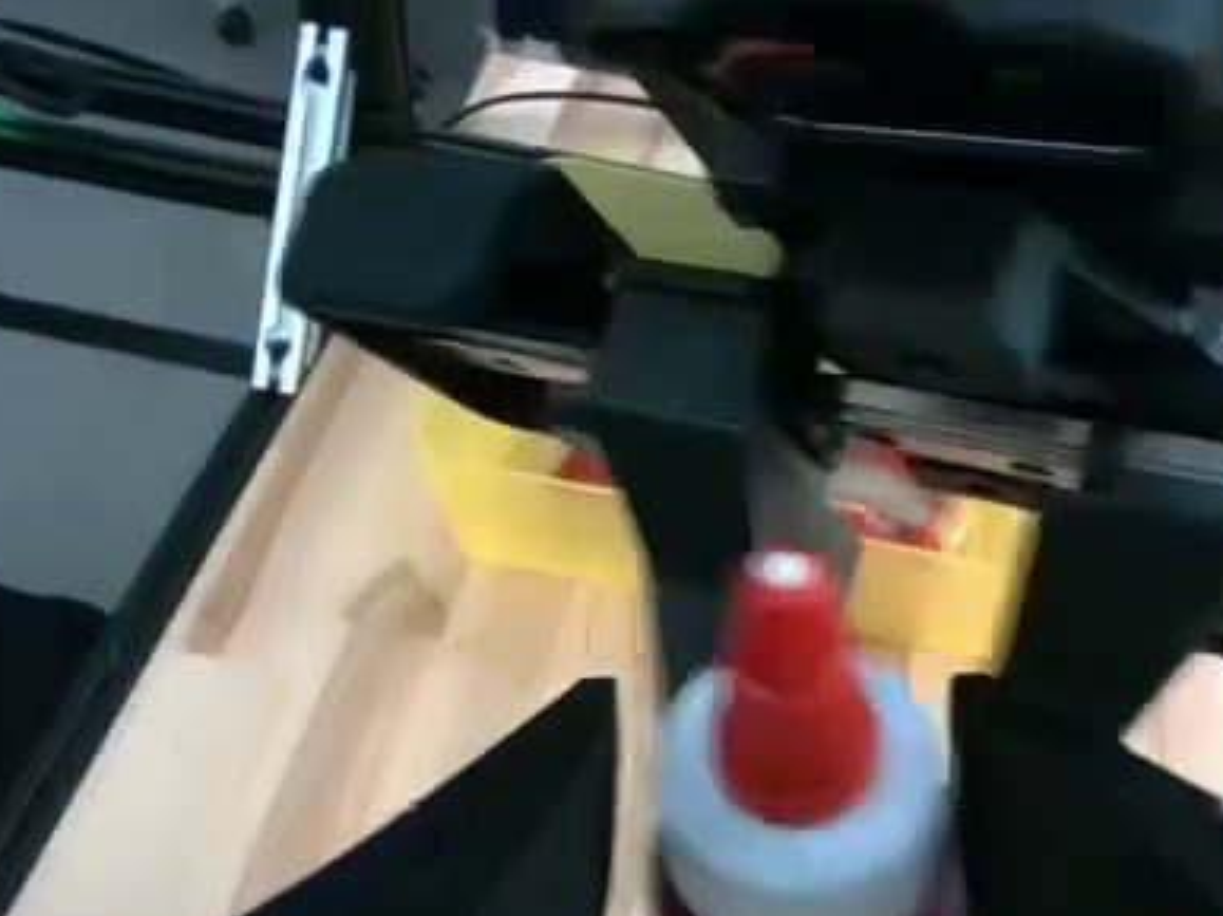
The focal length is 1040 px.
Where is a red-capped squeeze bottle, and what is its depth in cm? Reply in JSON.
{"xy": [809, 879], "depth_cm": 8.6}
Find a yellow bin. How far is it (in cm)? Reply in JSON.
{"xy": [540, 521], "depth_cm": 37.4}
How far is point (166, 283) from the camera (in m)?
1.518
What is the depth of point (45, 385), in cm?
137.8
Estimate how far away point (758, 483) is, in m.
0.119
